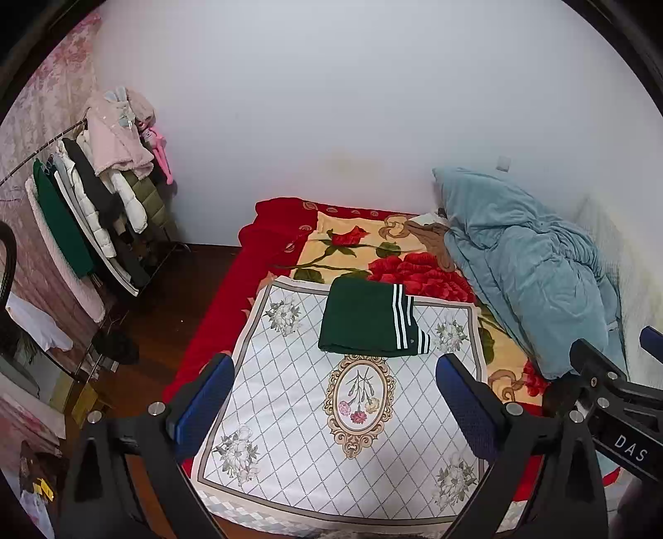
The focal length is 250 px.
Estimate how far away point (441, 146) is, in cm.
94.6
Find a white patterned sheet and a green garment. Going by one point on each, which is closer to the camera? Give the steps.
White patterned sheet: at (272, 467), depth ~ 48.2 cm
Green garment: at (367, 319), depth ~ 75.0 cm
Comparison: 48.2 < 75.0
Closer to the camera: white patterned sheet
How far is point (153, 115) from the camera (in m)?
0.973
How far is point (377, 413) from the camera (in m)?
0.597
